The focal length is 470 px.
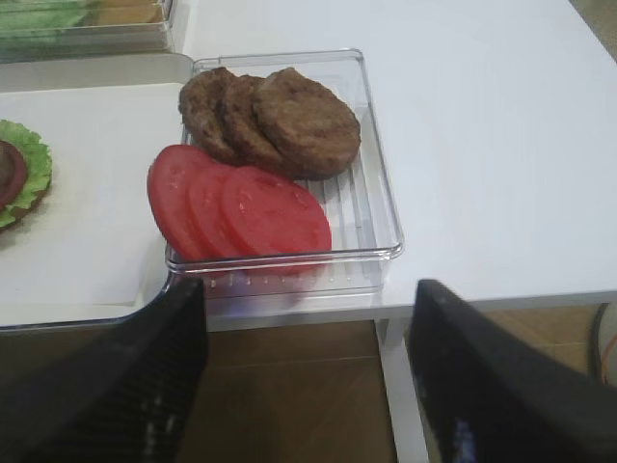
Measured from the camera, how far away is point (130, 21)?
1.333 ft

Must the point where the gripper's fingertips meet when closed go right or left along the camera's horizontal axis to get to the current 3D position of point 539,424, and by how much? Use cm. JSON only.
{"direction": "right", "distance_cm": 2.9}

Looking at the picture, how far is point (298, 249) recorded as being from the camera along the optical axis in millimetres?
289

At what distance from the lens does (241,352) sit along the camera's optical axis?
1129 mm

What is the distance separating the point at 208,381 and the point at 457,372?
1.091 meters

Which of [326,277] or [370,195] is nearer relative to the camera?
[326,277]

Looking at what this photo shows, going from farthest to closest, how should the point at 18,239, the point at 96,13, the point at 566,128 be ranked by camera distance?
the point at 96,13 > the point at 566,128 > the point at 18,239

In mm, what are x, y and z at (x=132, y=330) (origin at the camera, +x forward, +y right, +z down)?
(88, -33, 21)

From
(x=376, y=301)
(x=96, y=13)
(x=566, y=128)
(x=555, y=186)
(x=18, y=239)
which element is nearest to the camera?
(x=376, y=301)

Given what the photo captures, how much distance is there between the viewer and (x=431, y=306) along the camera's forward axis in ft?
0.341

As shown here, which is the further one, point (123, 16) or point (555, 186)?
point (123, 16)

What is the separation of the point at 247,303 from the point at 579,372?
23.7cm

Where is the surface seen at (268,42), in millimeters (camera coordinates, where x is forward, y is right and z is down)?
(466, -42, -172)

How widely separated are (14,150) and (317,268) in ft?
0.763

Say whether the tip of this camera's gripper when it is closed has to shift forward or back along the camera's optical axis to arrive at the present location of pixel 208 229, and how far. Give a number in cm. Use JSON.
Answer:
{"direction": "forward", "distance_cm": 14.3}

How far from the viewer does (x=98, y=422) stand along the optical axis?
0.209 ft

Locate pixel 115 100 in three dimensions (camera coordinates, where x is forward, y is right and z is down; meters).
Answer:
(0.413, -0.171, -0.101)

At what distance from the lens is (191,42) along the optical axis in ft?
1.535

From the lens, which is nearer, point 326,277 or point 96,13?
point 326,277

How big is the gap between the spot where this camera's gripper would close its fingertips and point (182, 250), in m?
0.153

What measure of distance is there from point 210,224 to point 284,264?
49mm

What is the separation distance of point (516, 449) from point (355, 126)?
1.023 ft

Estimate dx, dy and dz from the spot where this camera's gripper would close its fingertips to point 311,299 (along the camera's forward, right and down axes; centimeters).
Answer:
(17.5, 0.1, 2.7)

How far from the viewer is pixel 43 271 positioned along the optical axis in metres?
0.309

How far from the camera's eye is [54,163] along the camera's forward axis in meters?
0.369

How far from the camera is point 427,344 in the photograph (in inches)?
4.22

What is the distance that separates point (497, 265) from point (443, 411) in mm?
232
